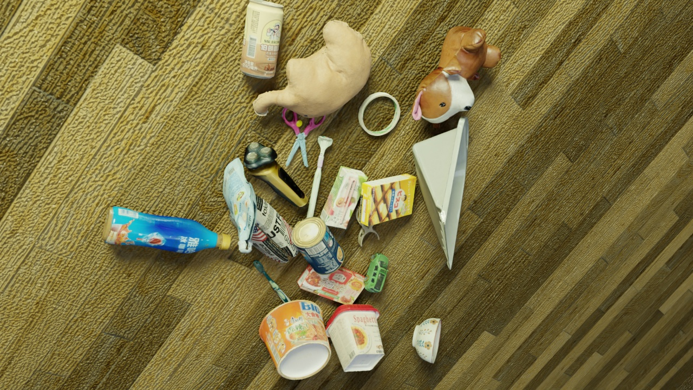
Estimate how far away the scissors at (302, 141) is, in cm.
93.9
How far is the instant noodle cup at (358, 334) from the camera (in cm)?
114.8
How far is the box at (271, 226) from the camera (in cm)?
98.4
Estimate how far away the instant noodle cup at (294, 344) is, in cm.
109.6
